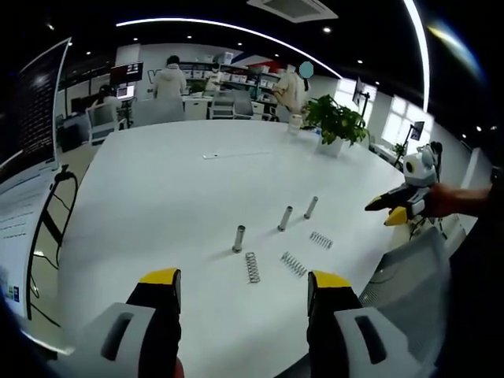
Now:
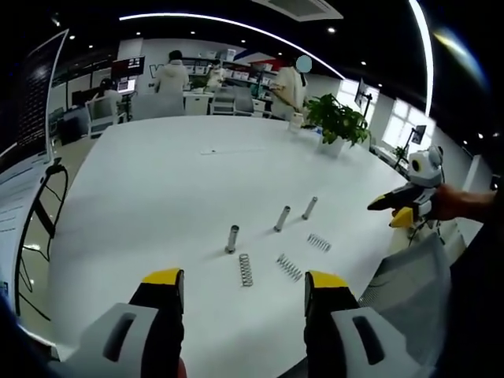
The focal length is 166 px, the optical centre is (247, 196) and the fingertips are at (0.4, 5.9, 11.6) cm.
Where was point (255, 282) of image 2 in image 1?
[261, 278]
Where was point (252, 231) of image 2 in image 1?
[257, 231]
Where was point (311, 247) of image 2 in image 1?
[313, 244]
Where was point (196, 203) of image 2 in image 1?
[201, 207]
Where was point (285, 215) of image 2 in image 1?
[288, 215]
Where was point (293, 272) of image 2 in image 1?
[297, 268]
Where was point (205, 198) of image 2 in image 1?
[209, 202]
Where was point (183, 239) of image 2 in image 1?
[189, 241]
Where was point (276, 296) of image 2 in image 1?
[281, 292]
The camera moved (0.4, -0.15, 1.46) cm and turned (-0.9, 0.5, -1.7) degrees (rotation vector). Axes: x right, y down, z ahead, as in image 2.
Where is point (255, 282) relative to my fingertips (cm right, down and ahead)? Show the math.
In image 1: (261, 278)
Lens distortion: small
Without the rotation = (261, 278) rotated by (0.9, -0.5, 1.7) degrees = (257, 275)
Disparity in y = 275 - 282 = -7 px, too small to triangulate
Depth ~ 22.9 cm
Right of the camera ~ 1.1 cm
Down from the camera ~ 13.1 cm
From the fingertips = (right, down, depth) - fingertips = (1.1, 13.1, 22.9) - (0.4, 5.9, 11.6) = (0.7, 7.2, 11.3) cm
Is that point where the fingertips would close? no
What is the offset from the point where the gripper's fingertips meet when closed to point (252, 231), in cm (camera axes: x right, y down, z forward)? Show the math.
In image 1: (257, 231)
Lens distortion: small
Without the rotation = (257, 231) rotated by (0.9, -0.5, 1.7) degrees = (255, 229)
Disparity in x = 255 - 252 = 3 px, too small to triangulate
Depth ~ 31.0 cm
Right of the camera ~ 0.8 cm
Down from the camera ~ 6.7 cm
From the fingertips = (right, down, depth) - fingertips = (0.8, 6.7, 31.0) - (0.4, 5.9, 11.6) = (0.4, 0.8, 19.4) cm
Is that point where the fingertips would close? no
